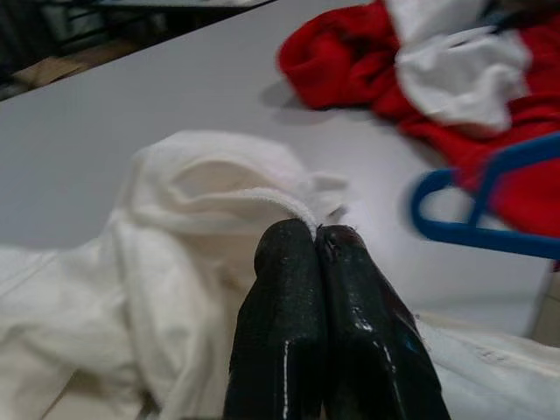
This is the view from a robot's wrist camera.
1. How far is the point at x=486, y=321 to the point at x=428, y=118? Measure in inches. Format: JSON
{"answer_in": 7.3}
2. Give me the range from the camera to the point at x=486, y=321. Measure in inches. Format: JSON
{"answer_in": 7.2}
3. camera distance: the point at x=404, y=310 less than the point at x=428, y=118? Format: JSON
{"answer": true}
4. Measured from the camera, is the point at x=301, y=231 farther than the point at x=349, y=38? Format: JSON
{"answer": false}
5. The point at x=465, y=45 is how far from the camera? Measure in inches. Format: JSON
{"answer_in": 11.5}
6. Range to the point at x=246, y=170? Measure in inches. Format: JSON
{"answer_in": 4.6}
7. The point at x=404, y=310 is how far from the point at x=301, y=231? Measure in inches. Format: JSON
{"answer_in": 1.2}
